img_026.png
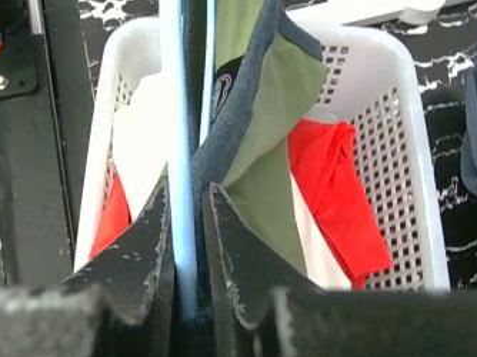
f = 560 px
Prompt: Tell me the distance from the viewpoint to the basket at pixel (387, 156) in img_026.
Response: approx. 19.3 inches

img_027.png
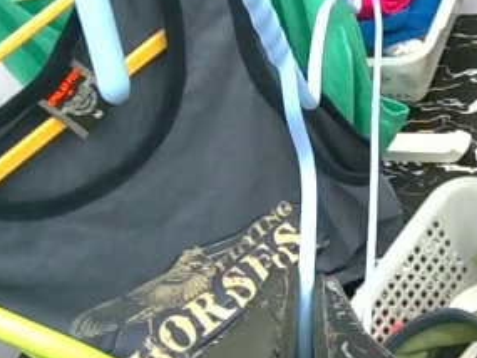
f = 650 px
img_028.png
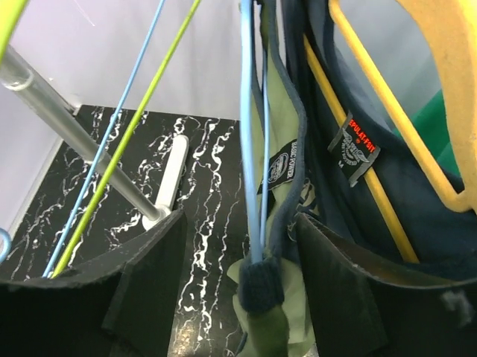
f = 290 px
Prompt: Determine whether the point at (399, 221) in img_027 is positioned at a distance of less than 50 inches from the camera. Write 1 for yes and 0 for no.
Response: 1

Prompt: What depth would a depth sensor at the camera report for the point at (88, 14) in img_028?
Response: approx. 18.1 inches

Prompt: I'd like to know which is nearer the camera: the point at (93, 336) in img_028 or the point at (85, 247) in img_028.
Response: the point at (93, 336) in img_028

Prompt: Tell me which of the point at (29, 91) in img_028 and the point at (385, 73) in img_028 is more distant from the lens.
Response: the point at (385, 73) in img_028

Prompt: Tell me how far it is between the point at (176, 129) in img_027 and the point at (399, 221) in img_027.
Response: approx. 10.4 inches

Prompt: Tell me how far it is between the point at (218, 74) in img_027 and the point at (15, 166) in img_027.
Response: approx. 6.4 inches

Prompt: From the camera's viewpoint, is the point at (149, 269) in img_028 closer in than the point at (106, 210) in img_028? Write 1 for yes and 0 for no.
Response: 1

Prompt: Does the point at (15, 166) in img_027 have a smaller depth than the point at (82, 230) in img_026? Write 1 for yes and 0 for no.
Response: 0

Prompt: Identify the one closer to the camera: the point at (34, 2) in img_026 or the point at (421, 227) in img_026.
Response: the point at (421, 227) in img_026

